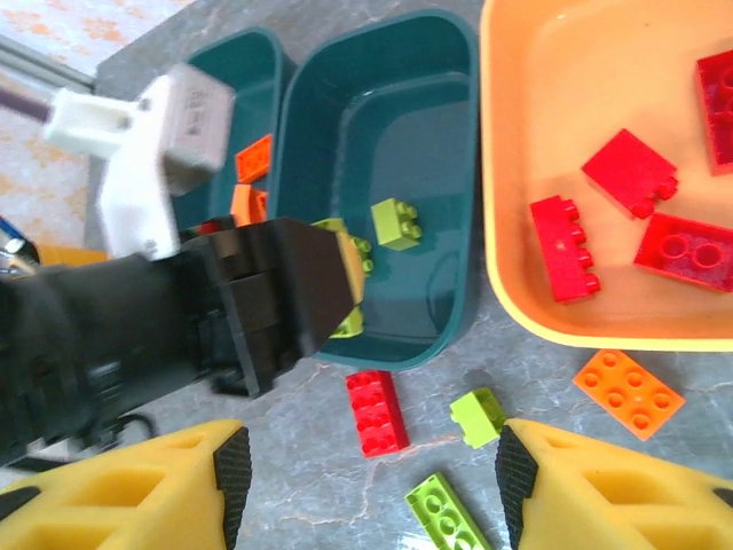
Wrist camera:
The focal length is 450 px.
Q1. Picture the gripper moving 20 cm forward the way it points: would its fingertips end up short of the orange lego at (614, 380)?
A1. No.

Q2. In the camera view, which horizontal direction from the gripper is the small green lego at (397, 229) in?
A2. Right.

Q3. In the photo, which way is toward the red lego at (635, 174) for the gripper, vertically speaking?
A3. Up.

Q4. So in this frame, is the orange lego at (614, 380) off to the right or the left of the gripper?
A4. Right.

Q5. If we want the gripper closer to the red lego at (635, 174), do we nudge it right or left?
A5. Right.

Q6. Does the red lego at (635, 174) need to move down or up in the image so that it reaches the orange lego at (614, 380)?
A6. Down.

